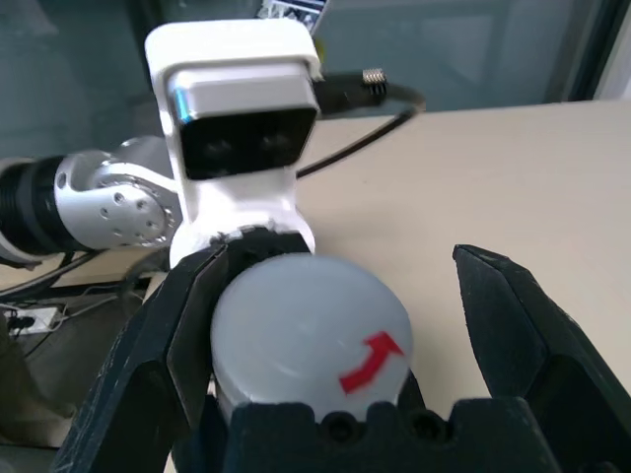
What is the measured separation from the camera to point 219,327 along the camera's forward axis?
0.099 m

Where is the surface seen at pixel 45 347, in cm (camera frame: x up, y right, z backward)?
(-31.9, -75.6, -110.3)

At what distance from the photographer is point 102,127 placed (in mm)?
1148

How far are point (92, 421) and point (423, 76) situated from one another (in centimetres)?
127.7

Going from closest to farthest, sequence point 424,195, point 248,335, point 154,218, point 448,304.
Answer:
point 248,335
point 154,218
point 448,304
point 424,195

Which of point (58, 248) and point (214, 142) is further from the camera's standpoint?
point (58, 248)

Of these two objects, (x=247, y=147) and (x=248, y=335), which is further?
(x=247, y=147)

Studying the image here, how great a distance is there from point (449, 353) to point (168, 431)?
0.252 metres

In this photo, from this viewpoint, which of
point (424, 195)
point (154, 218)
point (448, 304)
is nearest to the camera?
point (154, 218)

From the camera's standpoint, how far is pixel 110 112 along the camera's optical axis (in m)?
1.120

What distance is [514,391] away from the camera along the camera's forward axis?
0.085 metres

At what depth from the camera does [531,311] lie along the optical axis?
0.280 feet

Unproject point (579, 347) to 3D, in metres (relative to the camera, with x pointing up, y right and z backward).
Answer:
(-0.022, 0.053, -0.076)

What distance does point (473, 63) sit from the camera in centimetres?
116.9

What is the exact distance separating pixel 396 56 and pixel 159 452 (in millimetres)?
1222

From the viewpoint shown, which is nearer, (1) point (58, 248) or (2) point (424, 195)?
(1) point (58, 248)

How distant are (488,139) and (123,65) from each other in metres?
0.947

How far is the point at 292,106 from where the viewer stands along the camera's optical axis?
135 millimetres

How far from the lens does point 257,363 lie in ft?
0.296

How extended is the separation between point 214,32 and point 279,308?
105 mm

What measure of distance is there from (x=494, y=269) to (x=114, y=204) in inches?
7.58

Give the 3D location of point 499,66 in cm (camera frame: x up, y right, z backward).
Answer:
(52.4, 58.6, -119.2)

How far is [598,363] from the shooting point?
7.3cm
